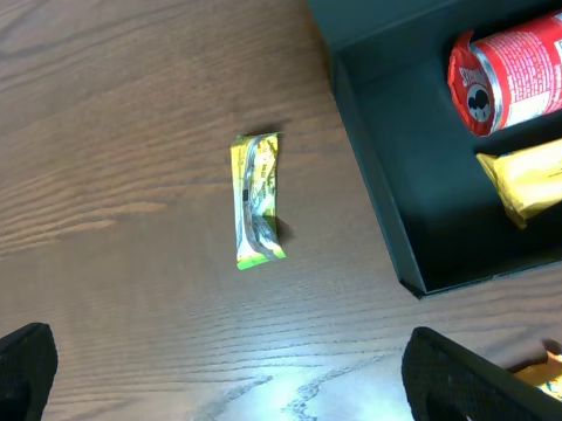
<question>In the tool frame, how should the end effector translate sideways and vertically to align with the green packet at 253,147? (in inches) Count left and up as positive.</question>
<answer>[-0.9, -0.9]</answer>
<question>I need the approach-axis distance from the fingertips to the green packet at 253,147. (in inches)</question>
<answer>9.8</answer>
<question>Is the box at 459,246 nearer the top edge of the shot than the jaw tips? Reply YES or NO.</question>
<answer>YES</answer>
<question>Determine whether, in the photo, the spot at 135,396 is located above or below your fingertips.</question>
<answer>below</answer>
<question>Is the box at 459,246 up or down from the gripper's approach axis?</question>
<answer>down</answer>
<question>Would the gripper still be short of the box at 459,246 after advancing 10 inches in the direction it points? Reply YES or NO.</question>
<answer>NO</answer>
